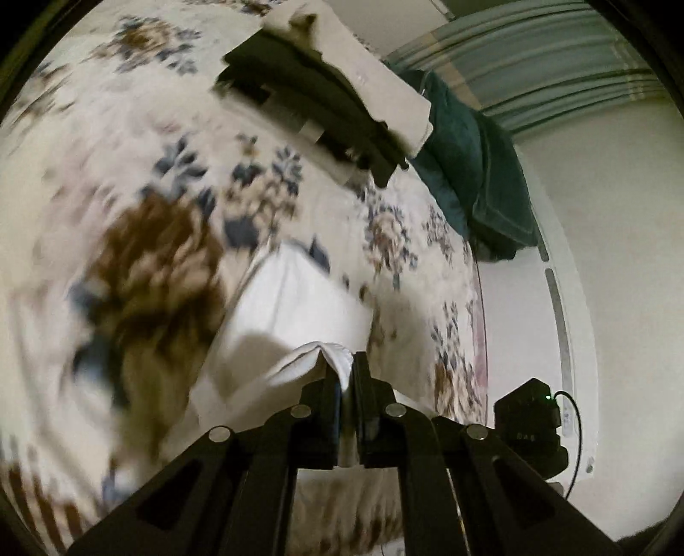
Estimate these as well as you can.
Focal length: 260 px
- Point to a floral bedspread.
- 140,141
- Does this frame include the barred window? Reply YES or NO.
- NO
